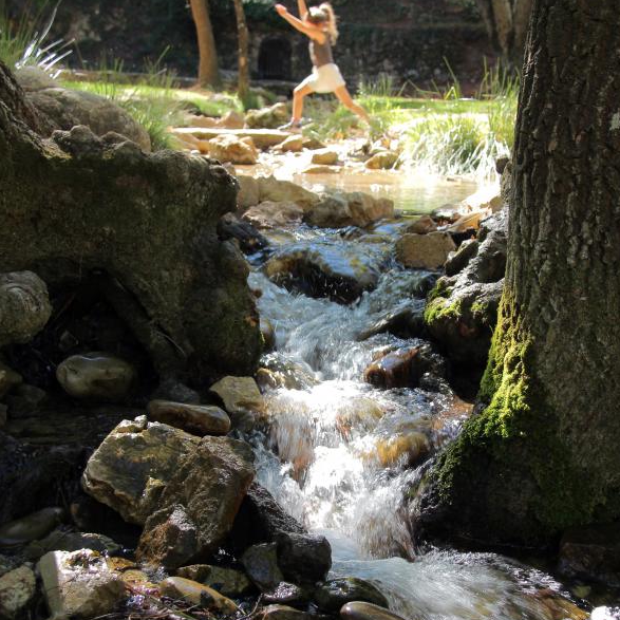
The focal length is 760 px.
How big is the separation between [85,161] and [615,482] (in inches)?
118

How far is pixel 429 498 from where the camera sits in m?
3.35

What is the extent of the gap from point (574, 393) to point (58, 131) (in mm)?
2929

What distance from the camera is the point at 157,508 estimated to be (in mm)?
2926

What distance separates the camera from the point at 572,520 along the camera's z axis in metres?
3.07

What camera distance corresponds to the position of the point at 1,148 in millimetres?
3861

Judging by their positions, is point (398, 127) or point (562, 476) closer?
point (562, 476)

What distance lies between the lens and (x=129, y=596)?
8.22 ft

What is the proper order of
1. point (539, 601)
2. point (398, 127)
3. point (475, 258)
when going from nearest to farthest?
1. point (539, 601)
2. point (475, 258)
3. point (398, 127)

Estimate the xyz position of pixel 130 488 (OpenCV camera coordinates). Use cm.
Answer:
(-71, 70, 301)

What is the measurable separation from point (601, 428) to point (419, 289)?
112 inches

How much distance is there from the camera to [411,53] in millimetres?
25046

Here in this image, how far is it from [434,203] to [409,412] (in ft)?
15.1

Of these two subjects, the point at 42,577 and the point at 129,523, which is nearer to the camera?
the point at 42,577

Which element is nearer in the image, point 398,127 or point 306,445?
point 306,445

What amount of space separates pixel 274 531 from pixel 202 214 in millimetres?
2109

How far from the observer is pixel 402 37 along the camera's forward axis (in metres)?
25.1

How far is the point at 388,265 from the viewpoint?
6231 mm

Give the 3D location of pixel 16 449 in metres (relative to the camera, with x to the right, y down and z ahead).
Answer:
(-1.25, 0.59, 3.26)

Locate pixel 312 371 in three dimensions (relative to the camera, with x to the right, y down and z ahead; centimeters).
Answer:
(1, 40, 500)

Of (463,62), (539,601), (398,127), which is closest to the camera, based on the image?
(539,601)

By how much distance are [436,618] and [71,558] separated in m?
1.32

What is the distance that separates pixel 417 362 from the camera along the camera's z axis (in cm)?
477
